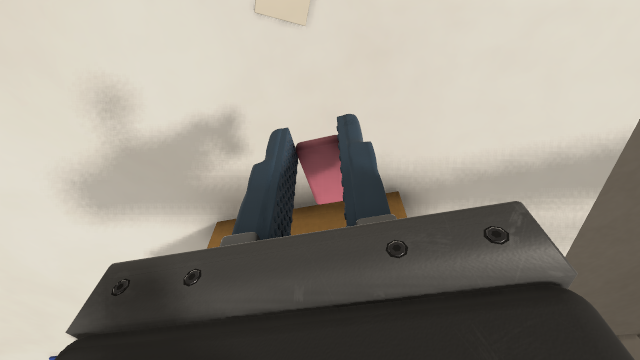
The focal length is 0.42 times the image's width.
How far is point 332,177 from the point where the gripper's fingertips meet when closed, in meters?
0.026

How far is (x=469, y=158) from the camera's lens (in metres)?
0.331

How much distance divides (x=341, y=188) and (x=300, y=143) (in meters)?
0.037

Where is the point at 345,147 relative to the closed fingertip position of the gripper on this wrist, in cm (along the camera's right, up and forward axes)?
(1.3, -0.9, -3.2)

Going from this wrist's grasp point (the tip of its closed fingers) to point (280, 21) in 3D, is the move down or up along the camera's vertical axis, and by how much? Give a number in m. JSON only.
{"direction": "up", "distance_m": 0.113}

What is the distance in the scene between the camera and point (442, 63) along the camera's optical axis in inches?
10.31

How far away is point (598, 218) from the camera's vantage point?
145.0 centimetres

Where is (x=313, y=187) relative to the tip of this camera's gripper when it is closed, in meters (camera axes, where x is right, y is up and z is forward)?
(-0.002, -0.028, 0.016)

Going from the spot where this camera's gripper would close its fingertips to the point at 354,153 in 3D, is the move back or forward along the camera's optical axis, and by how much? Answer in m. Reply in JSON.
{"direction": "back", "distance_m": 0.039}

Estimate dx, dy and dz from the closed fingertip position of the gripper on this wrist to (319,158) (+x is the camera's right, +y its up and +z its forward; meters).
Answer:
(0.002, -0.012, 0.002)

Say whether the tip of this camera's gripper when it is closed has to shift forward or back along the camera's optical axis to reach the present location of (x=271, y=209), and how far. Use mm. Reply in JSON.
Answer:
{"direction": "back", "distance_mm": 51}

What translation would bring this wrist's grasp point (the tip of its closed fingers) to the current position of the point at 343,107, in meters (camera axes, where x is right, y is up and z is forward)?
(0.026, 0.052, 0.138)

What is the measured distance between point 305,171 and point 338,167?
0.063ft

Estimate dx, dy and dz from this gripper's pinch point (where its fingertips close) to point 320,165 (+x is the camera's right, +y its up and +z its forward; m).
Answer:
(0.002, -0.015, 0.005)

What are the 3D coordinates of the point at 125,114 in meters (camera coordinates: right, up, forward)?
(-0.207, 0.070, 0.296)

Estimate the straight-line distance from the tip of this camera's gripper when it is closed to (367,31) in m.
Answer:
0.148

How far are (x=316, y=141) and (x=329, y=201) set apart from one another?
0.141 ft

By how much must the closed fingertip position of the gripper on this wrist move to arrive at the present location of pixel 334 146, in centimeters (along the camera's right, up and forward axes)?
(1.0, -0.6, -0.4)

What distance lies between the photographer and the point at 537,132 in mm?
309

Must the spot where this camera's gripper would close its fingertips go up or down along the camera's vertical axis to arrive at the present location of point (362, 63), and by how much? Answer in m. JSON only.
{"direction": "up", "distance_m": 0.086}
